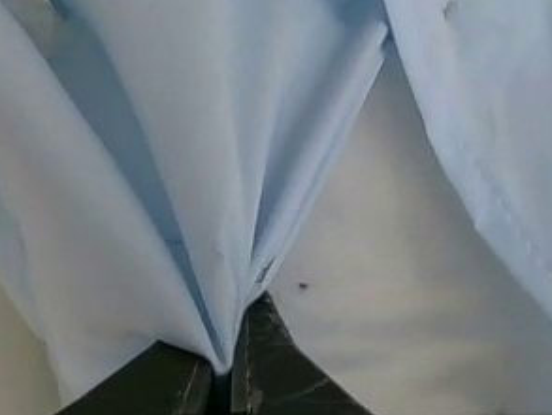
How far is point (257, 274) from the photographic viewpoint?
5.19 inches

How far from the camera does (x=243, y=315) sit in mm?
123

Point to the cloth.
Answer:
[221,351]

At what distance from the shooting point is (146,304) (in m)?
0.125

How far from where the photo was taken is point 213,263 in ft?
0.419

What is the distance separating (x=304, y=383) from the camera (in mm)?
92

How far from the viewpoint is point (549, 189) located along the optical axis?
0.204 m
